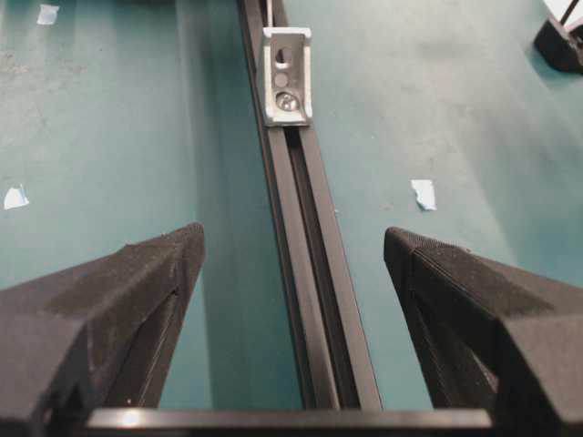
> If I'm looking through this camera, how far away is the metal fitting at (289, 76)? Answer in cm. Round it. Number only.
24
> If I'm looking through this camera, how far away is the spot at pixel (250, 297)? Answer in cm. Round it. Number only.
23
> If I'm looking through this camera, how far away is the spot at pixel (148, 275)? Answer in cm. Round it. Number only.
12
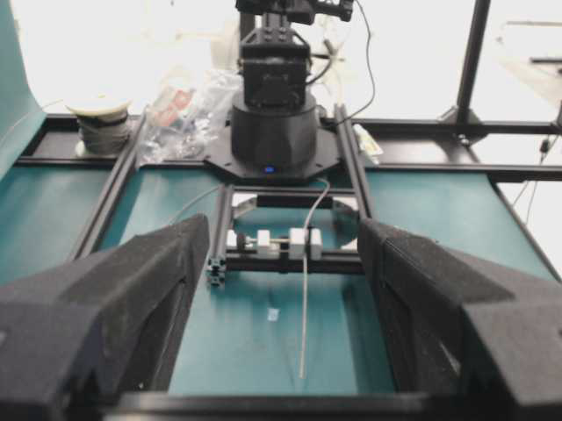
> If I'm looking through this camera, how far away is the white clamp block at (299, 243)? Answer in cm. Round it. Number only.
57
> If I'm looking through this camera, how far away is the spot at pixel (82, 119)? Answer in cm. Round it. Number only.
81
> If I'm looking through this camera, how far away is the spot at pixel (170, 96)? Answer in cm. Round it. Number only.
91
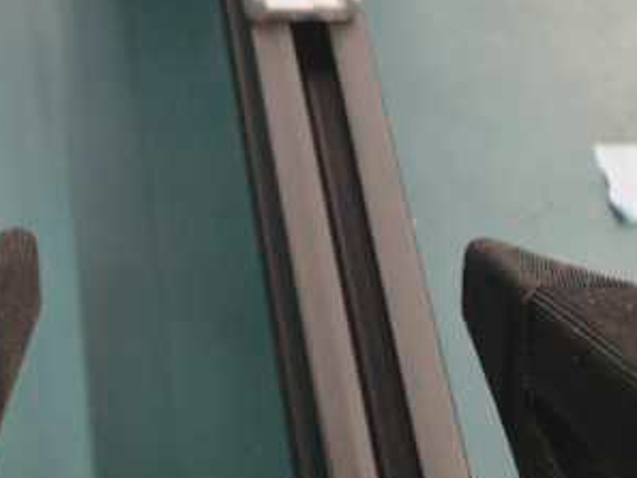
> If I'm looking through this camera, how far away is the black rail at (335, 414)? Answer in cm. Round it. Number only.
19
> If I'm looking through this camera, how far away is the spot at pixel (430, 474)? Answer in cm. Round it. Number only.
18
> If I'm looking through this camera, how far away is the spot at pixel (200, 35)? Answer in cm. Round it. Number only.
27
